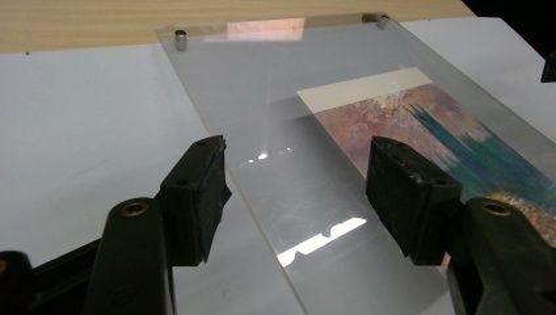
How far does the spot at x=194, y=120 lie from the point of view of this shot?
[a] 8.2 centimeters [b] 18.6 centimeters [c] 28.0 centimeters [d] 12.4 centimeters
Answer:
[b]
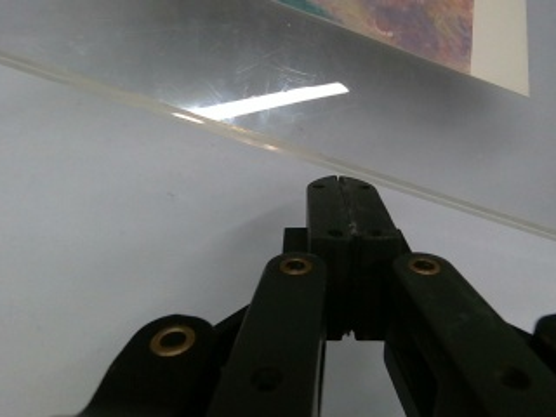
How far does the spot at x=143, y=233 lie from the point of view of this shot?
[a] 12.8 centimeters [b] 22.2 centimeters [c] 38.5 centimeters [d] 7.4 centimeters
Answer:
[a]
